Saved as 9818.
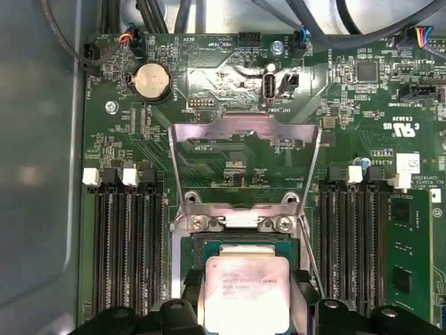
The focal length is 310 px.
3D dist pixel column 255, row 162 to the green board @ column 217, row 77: 0.053 m
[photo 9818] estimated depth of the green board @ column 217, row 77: 0.175 m
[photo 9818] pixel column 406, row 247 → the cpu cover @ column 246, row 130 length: 0.100 m
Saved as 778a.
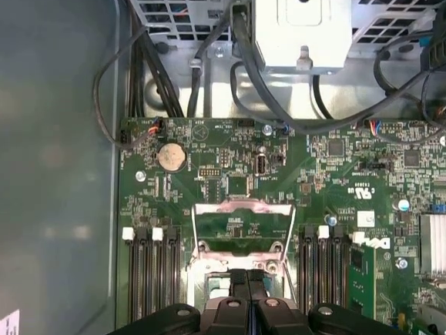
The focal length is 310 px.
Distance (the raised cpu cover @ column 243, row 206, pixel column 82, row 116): 0.119 m
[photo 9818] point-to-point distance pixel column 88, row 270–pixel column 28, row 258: 0.040 m
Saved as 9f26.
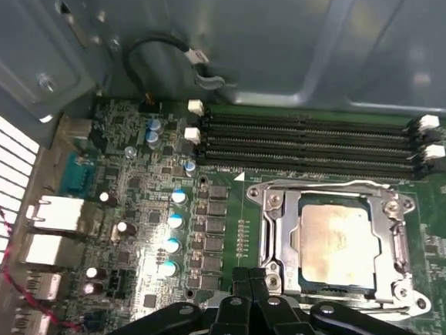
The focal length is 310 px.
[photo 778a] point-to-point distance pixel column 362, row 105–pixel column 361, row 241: 0.109 m
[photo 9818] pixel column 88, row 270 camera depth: 0.170 m
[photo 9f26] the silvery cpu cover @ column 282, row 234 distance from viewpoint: 0.173 m
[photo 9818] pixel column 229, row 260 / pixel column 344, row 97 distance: 0.110 m
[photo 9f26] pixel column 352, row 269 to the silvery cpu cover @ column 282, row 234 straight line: 0.042 m
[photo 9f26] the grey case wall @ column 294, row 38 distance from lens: 0.158 m
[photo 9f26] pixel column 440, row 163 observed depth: 0.174 m
